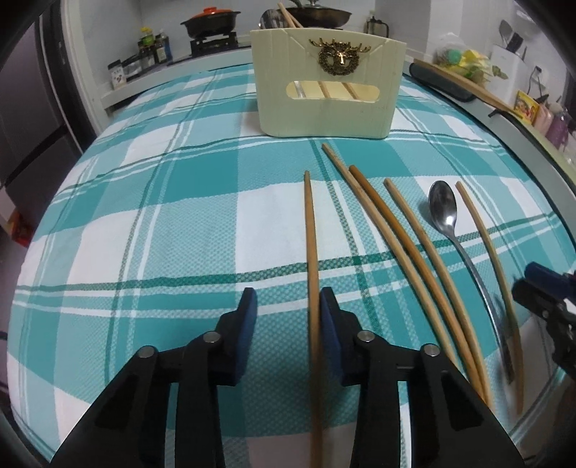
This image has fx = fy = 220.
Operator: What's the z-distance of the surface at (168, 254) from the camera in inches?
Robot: 5.7
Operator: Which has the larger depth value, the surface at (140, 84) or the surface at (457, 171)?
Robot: surface at (140, 84)
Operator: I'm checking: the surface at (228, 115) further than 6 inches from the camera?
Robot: Yes.
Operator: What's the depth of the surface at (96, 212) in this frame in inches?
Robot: 7.0
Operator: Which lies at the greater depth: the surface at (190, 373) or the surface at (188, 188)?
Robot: surface at (188, 188)
